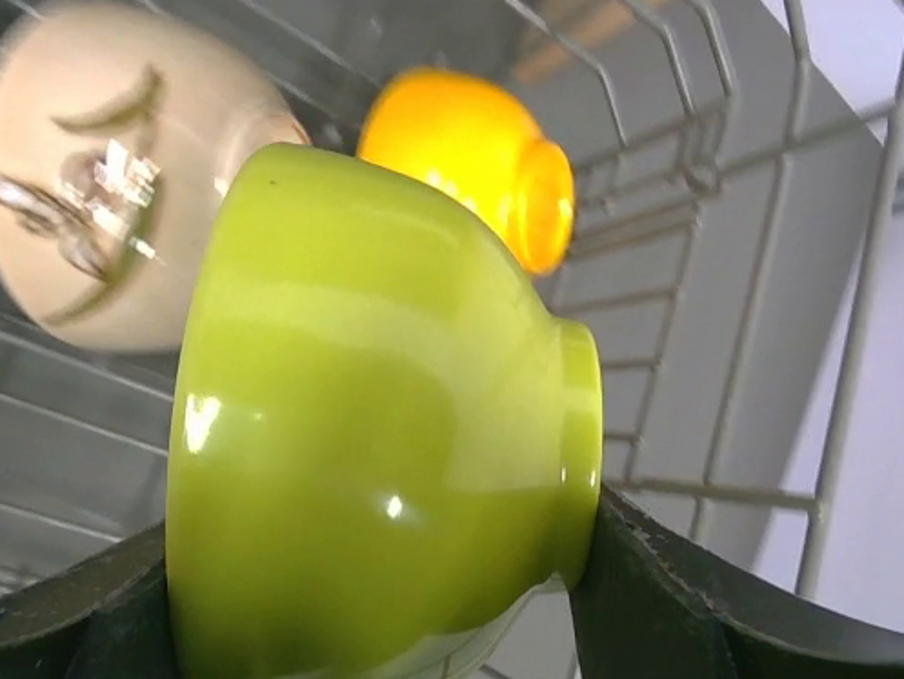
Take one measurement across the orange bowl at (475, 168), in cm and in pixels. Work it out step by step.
Physical size ≈ 9.6 cm
Edges: (384, 91), (573, 220)
Size in pixels = sqrt((573 - 384)^2 + (220 - 91)^2) = 229 px
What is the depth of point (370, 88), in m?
0.379
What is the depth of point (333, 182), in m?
0.098
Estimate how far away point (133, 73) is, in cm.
19.7
